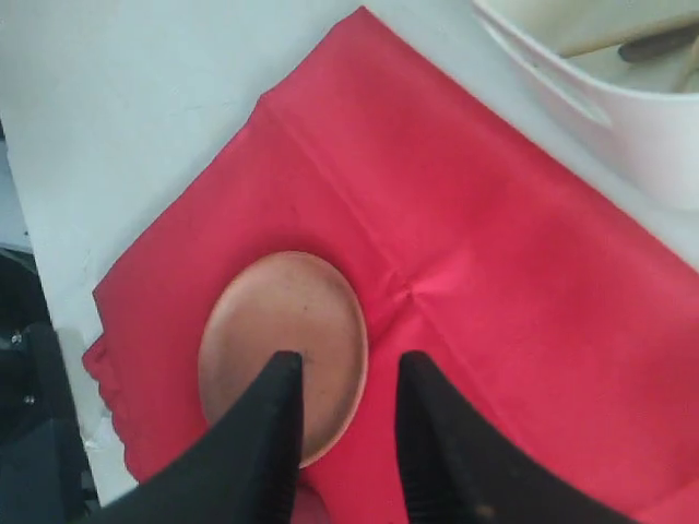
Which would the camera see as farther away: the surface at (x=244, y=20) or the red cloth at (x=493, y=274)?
The surface at (x=244, y=20)
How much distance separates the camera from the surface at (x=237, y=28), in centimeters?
About 54.4cm
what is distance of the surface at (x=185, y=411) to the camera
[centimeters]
About 42.3cm
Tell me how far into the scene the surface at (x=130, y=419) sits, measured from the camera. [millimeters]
About 458mm
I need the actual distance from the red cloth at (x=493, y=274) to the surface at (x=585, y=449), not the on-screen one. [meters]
About 0.103m
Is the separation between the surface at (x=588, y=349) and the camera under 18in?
Yes
